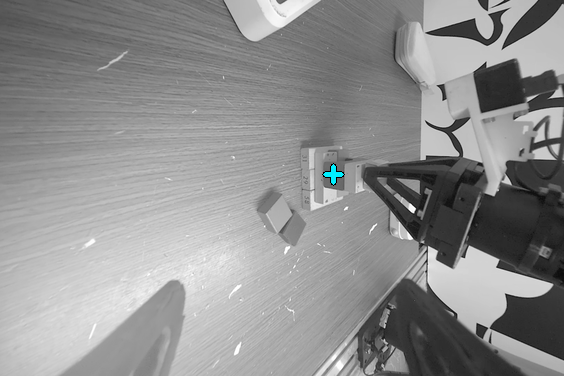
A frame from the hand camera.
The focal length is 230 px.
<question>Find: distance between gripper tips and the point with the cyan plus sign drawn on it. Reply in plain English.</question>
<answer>19.8 cm away.</answer>
